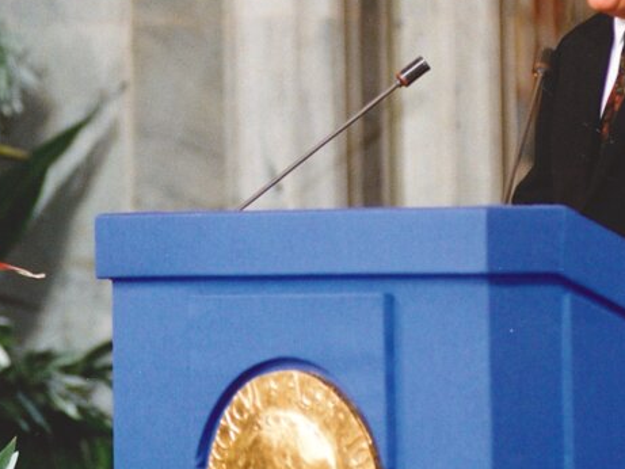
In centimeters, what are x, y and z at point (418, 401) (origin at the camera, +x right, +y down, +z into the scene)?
(13, 20, 399)

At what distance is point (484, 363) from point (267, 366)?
434 mm

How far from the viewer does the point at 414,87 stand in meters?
9.19

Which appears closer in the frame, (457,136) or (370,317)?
(370,317)

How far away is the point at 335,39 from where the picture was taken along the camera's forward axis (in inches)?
353

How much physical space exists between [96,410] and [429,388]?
4.48 meters

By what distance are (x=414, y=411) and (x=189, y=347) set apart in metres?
0.44

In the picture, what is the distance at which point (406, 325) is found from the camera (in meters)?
4.02

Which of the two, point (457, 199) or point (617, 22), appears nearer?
point (617, 22)

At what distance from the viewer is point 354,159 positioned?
9.01m

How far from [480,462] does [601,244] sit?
0.32 metres

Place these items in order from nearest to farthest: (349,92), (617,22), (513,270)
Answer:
(513,270) → (617,22) → (349,92)

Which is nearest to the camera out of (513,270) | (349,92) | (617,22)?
(513,270)

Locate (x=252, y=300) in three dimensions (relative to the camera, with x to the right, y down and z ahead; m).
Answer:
(-0.08, 0.08, 4.22)

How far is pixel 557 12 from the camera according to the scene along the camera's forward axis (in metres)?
9.56

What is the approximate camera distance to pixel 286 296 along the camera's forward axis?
417 centimetres

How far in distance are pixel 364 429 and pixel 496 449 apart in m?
0.21

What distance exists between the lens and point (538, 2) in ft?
31.1

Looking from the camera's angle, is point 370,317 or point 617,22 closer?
point 370,317

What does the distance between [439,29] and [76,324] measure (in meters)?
1.30

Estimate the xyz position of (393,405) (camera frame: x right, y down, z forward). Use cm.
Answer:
(10, 21, 402)

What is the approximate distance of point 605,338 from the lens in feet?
13.3

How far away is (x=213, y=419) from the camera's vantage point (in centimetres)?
431
